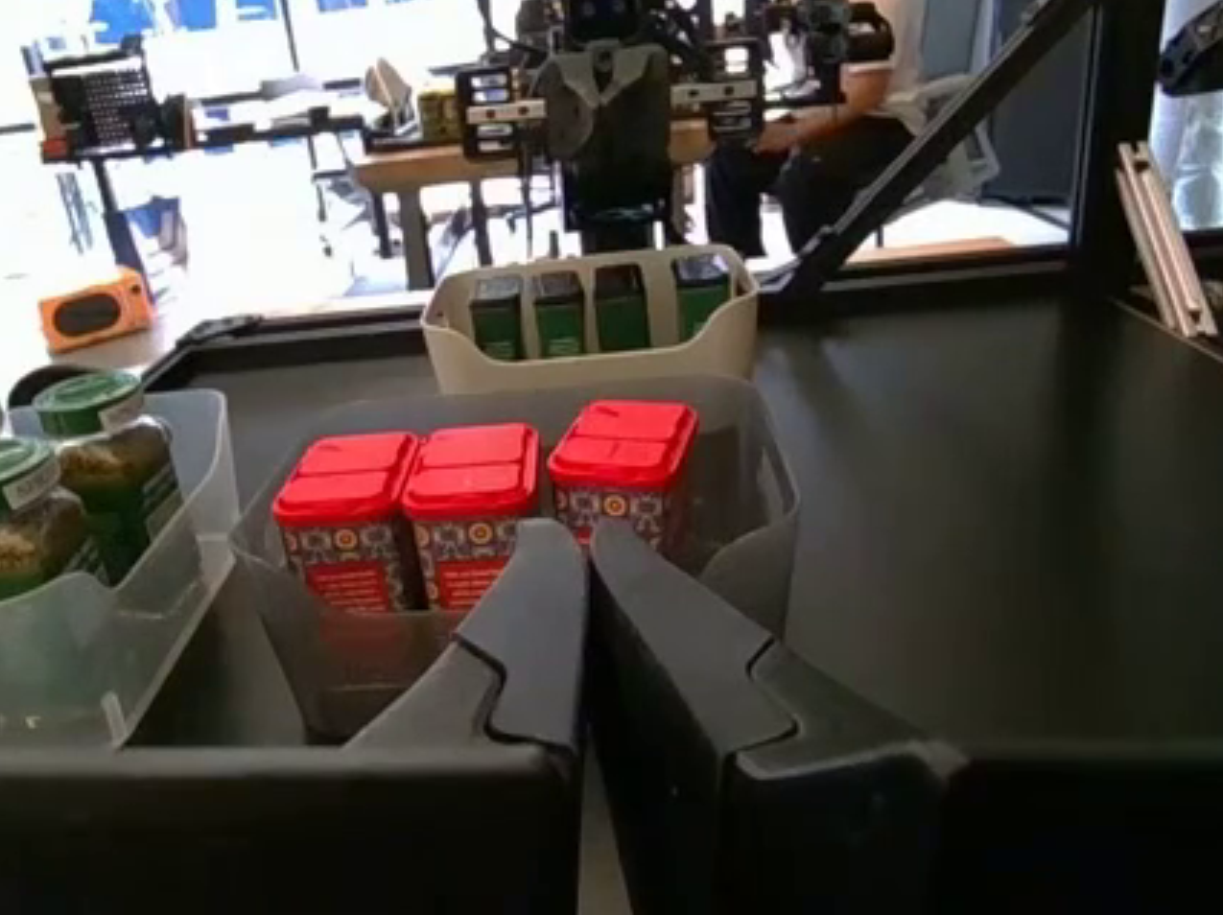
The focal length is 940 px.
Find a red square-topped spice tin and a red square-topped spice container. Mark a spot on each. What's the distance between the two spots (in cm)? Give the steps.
Red square-topped spice tin: pixel (617, 458), depth ≈ 33.6 cm
Red square-topped spice container: pixel (470, 490), depth ≈ 33.9 cm
Gap across the image ≈ 5.4 cm
Depth gap = 33.9 - 33.6 = 0.3 cm
Total distance = √(gap across the image² + depth gap²) = √(5.4² + 0.3²) = 5.4 cm
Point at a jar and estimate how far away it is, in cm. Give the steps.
Pixel: (113, 441)
Edge pixels: (76, 378), (154, 532)
Size in pixels = √((154 - 76)² + (532 - 378)²) = 173 px
True size ≈ 7.9 cm
Depth = focal length × true size / size in pixels = 940 × 7.9 / 173 = 42.9 cm
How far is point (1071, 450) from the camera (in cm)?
53.0
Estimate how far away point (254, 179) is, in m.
3.620
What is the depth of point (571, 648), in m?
0.073
